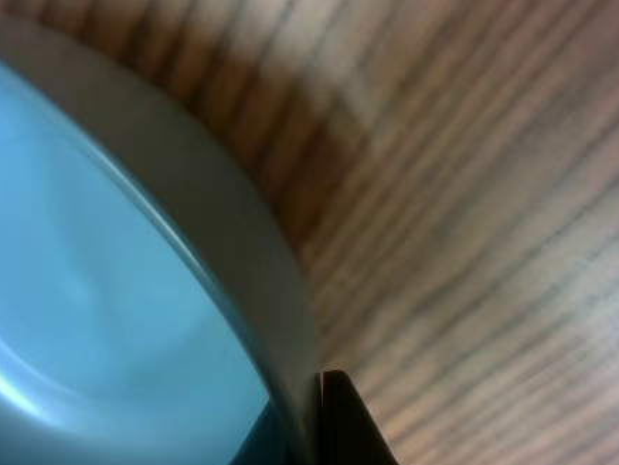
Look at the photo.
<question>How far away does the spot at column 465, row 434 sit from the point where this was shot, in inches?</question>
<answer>About 5.3 in</answer>
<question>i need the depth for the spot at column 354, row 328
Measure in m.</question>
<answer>About 0.126 m</answer>
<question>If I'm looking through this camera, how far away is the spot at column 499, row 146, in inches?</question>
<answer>About 4.0 in</answer>
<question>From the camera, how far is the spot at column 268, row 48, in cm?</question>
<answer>About 10.1 cm</answer>
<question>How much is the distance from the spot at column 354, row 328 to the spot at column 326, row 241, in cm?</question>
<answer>About 2.7 cm</answer>
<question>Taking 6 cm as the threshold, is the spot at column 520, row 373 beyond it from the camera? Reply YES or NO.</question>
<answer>YES</answer>
